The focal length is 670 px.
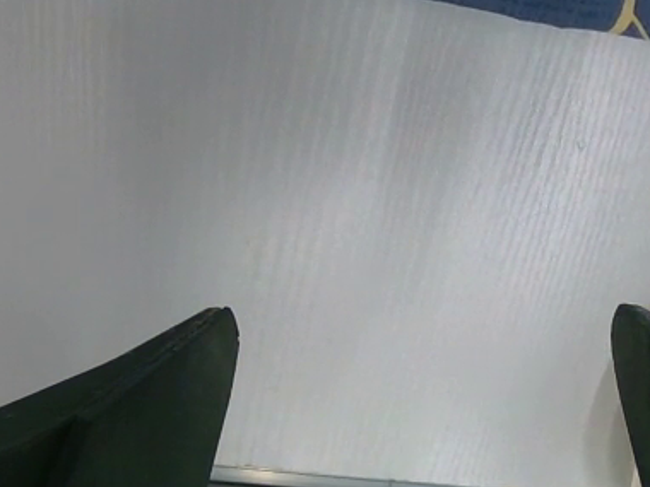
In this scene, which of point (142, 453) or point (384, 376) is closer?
point (142, 453)

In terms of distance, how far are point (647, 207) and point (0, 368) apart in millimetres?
261

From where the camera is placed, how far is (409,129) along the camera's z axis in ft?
0.782

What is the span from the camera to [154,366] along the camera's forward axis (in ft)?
0.365

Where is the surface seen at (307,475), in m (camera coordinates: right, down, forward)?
(-0.007, 0.104, 0.302)

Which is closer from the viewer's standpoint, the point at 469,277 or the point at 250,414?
the point at 469,277

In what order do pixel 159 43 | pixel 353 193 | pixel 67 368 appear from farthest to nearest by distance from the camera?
pixel 67 368 > pixel 353 193 > pixel 159 43

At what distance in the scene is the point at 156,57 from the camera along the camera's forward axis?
22.9cm

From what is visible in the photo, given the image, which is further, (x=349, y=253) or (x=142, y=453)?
(x=349, y=253)

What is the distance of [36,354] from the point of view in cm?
27.5

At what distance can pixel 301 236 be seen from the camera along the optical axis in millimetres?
255

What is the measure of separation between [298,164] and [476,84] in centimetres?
7.0

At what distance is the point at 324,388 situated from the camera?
0.928 ft

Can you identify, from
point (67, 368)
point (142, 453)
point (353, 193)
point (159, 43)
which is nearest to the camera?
point (142, 453)

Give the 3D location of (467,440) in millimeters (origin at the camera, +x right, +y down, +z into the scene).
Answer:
(64, 89, 295)

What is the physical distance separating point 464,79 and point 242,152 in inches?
3.26

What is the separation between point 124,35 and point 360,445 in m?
0.189

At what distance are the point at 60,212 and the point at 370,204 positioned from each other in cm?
11.0

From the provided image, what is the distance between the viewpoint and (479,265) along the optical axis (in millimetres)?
260

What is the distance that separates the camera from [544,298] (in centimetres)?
26.6

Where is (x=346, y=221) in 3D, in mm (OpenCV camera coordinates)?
(9, -8, 253)

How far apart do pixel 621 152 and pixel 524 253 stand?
2.12 inches

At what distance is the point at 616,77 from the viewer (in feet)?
0.753
